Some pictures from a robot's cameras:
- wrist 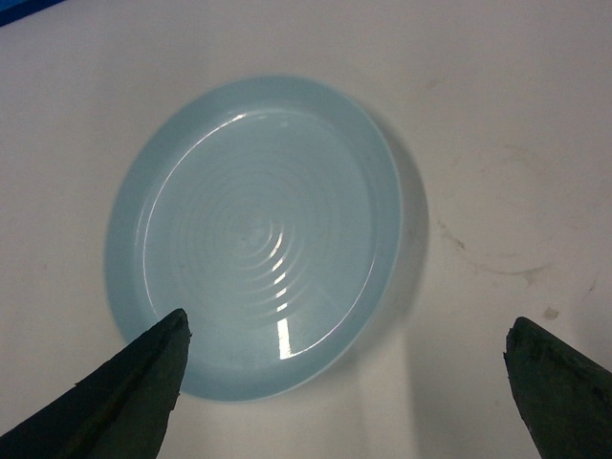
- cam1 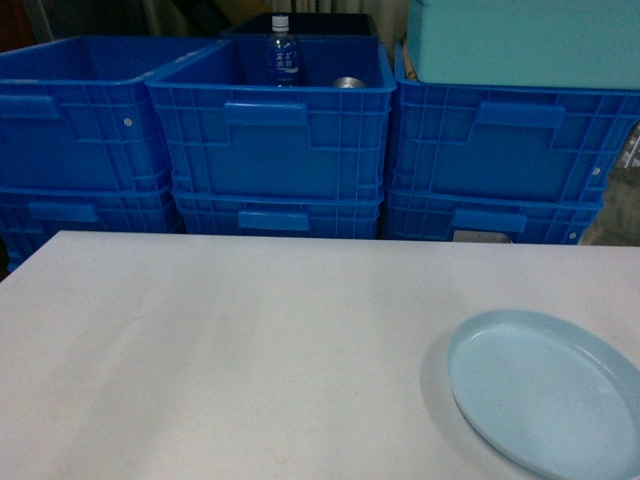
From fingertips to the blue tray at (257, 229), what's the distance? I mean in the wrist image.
About 130 mm
